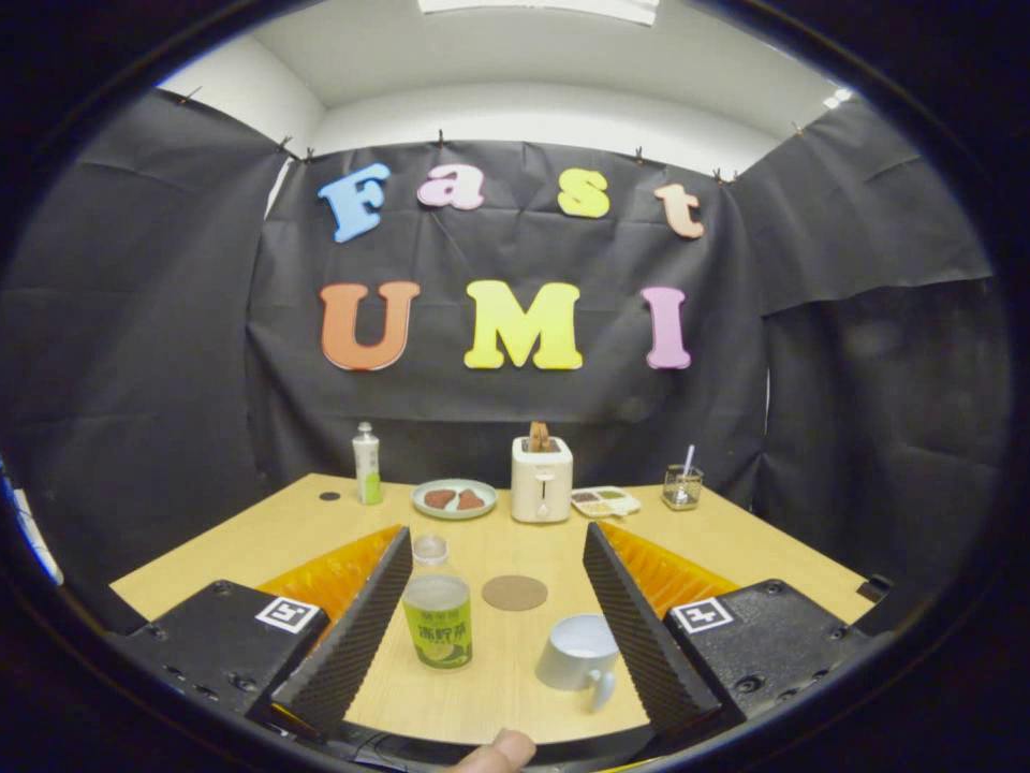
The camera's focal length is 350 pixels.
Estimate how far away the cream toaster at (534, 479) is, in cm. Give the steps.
Physical size ≈ 11.8 cm
Edge pixels: (512, 479), (571, 479)
Size in the image = 571 − 512 = 59 px
Distance from the camera = focal length × physical size / size in the image = 350 × 11.8 / 59 = 70.0 cm
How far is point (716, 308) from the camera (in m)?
1.003
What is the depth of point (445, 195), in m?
0.993
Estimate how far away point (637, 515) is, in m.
0.675
